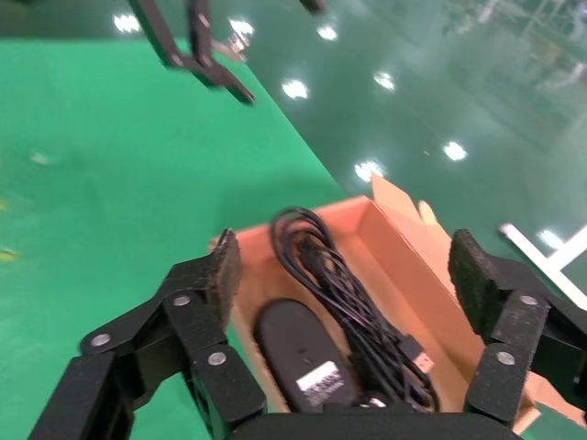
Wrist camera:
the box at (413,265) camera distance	17 inches.
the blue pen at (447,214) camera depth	Not in view.
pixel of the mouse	(293,353)
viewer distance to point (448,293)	16 inches.
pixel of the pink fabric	Not in the image.
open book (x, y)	Not in the image.
